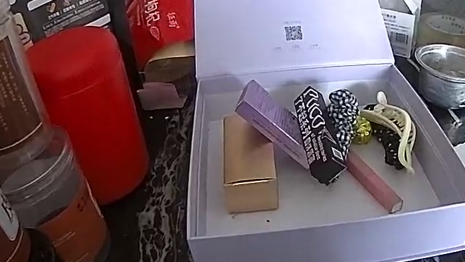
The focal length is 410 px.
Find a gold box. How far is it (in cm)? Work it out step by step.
Location: (249, 171)
Opposite edges: (223, 164), (273, 161)
Apparent size = √((273 - 223)² + (164 - 161)²) = 50 px
Real size ≈ 4.3 cm
Distance = focal length × real size / apparent size = 410 × 4.3 / 50 = 35.3 cm
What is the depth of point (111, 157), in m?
0.34
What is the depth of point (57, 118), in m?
0.29
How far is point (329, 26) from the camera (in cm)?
44.8
